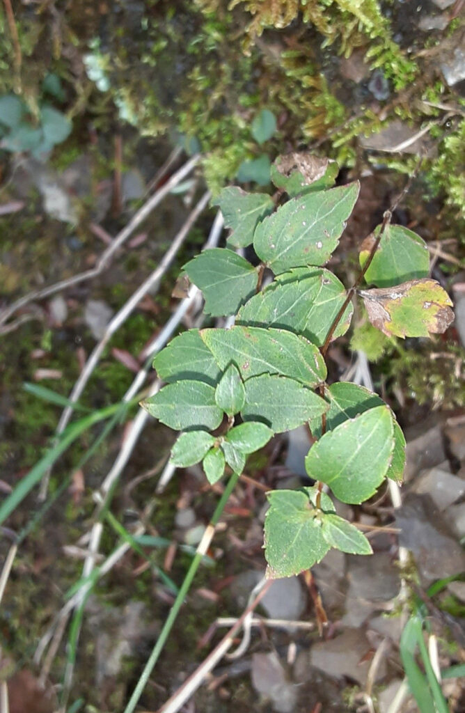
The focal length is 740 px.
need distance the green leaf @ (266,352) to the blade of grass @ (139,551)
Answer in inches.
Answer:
3.9 in
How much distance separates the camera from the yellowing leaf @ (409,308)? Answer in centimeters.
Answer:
21.3 cm
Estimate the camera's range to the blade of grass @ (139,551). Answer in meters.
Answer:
0.265 m
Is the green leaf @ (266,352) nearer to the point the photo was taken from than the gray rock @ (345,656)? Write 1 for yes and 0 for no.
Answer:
1
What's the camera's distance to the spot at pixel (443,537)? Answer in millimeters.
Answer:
244 mm
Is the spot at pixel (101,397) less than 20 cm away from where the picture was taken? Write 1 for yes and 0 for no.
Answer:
0
